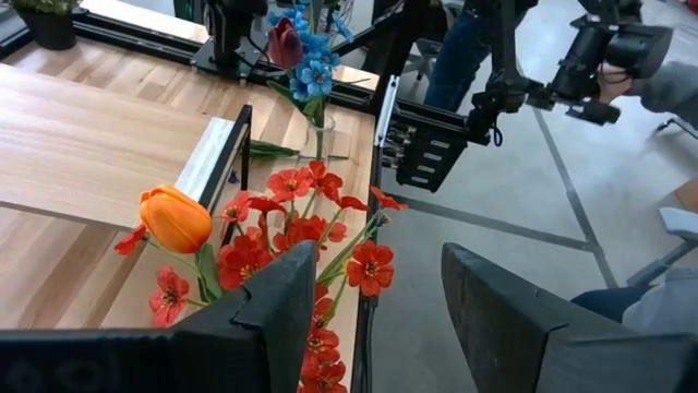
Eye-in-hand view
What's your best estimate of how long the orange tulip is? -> About 4.3 centimetres
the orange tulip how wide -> About 2.8 centimetres
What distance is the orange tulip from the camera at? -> About 20.0 centimetres
